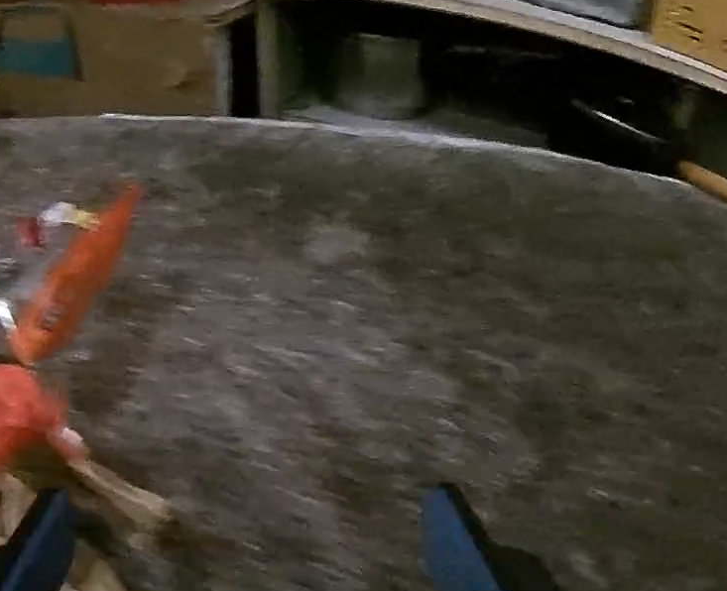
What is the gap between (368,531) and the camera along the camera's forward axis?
0.556ft

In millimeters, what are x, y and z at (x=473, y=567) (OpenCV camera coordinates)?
(19, 43, 91)

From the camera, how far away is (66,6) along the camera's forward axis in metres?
0.602

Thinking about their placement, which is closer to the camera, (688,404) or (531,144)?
(688,404)

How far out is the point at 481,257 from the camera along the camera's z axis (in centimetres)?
29.0

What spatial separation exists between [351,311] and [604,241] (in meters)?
0.157

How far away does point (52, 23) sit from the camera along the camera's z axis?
0.613 m

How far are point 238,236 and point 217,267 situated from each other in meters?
0.025

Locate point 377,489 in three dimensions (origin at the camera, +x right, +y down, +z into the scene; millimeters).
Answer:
(5, 59, 182)

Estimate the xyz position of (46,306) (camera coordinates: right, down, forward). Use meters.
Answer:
(-0.097, 0.003, 0.169)

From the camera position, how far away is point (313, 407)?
0.206 meters

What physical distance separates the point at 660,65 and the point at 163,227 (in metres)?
0.569

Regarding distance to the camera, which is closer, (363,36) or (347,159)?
(347,159)

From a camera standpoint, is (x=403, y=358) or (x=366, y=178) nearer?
(x=403, y=358)

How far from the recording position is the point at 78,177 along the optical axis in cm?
30.5

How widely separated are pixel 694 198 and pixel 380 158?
0.722 feet

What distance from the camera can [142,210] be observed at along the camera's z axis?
289mm

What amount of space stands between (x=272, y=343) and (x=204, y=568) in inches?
3.74

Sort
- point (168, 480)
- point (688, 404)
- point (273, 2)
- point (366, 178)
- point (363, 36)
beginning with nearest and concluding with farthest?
point (168, 480) < point (688, 404) < point (366, 178) < point (273, 2) < point (363, 36)

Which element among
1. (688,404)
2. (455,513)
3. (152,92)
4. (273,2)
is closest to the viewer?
(455,513)

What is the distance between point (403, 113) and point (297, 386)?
670 millimetres

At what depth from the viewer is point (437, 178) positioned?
34.3 cm

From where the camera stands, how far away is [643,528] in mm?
178
